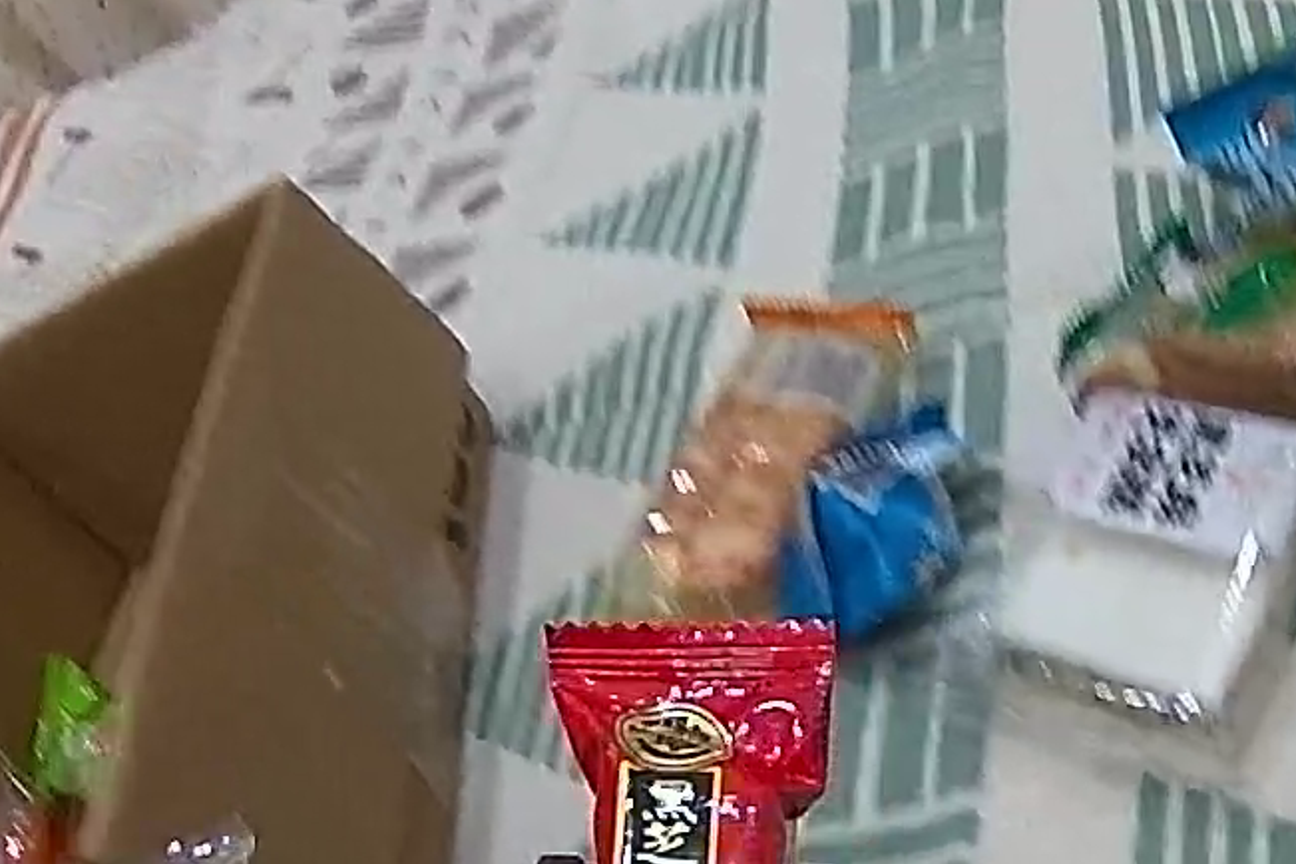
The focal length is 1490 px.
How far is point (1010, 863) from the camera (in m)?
0.262
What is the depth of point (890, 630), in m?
0.310
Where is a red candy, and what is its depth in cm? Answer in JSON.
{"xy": [699, 723], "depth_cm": 14.9}
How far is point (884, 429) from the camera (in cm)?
31.3
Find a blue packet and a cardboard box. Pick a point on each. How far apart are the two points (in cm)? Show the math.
Blue packet: pixel (874, 544), depth: about 29.5 cm
Cardboard box: pixel (212, 480), depth: about 28.8 cm
Difference across the image: about 13.4 cm
Depth difference = 29.5 - 28.8 = 0.7 cm
Distance = sqrt(difference across the image^2 + depth difference^2) = sqrt(13.4^2 + 0.7^2) = 13.4 cm
